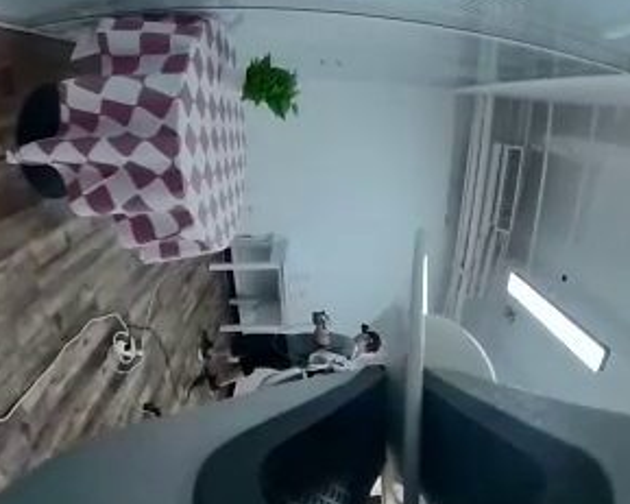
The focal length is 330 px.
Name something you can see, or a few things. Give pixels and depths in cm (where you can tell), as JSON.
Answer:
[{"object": "red-and-white checked cloth", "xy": [147, 151], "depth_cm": 79.2}, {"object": "plate", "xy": [415, 356]}]

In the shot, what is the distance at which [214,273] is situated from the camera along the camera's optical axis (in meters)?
3.423

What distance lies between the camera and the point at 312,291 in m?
4.057

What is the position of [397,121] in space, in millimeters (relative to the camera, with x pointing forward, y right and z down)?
(3174, 827, -1372)

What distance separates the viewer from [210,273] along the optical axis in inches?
129.31

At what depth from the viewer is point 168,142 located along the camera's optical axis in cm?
79.4

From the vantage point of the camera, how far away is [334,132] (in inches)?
127.21

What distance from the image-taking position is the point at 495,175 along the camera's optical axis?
9.566 ft

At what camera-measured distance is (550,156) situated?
2641 mm

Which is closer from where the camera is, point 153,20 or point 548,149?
point 153,20

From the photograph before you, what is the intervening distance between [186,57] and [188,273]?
7.066 ft

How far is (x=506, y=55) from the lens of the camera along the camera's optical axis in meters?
1.168

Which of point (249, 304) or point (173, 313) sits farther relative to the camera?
point (249, 304)

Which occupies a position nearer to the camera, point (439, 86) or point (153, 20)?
point (153, 20)

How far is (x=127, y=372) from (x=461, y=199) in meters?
3.557

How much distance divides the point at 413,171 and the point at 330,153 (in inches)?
37.09

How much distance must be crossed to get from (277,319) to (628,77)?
13.190 feet

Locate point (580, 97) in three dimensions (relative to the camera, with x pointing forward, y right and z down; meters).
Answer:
(1.793, 1.989, -1.179)
